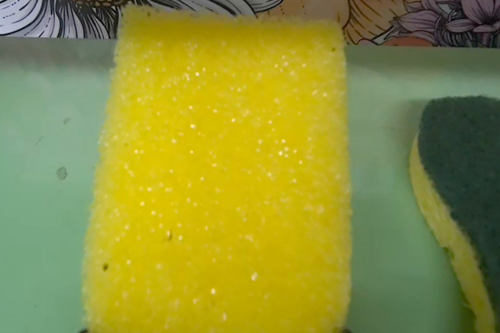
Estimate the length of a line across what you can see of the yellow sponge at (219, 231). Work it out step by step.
Real size ≈ 6.5 cm
Opposite edges: (88, 231), (348, 231)
Size in the image = 348 - 88 = 260 px
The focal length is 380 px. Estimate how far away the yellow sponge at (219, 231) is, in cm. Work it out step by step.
Distance = focal length · real size / size in the image = 380 · 6.5 / 260 = 9.5 cm
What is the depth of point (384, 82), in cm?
20.7
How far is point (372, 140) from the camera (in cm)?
17.9
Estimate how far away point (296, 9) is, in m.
0.340
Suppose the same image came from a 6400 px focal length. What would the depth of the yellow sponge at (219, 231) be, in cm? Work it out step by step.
Distance = focal length · real size / size in the image = 6400 · 6.5 / 260 = 160.0 cm
